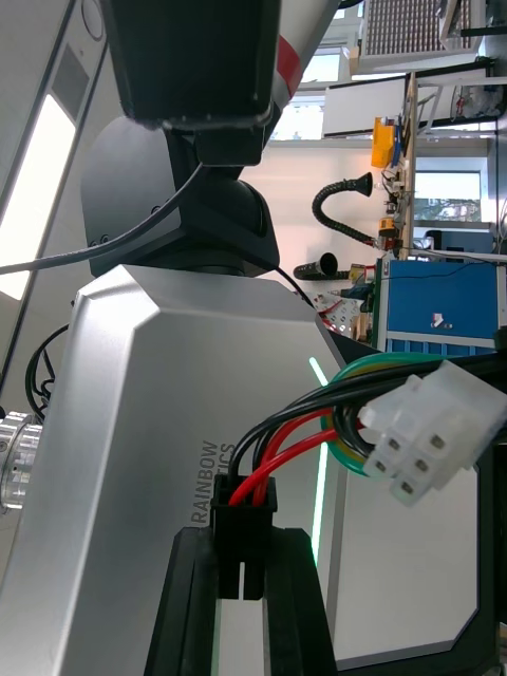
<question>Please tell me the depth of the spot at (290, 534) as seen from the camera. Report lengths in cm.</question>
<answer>about 9.9cm</answer>
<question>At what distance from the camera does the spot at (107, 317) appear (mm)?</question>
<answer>about 227mm</answer>
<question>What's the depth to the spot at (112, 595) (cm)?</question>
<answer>about 18.1cm</answer>
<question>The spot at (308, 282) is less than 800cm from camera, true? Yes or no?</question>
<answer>yes</answer>
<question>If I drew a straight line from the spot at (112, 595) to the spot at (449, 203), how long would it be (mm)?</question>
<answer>about 3700mm</answer>
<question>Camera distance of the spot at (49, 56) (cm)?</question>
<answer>about 240.4cm</answer>
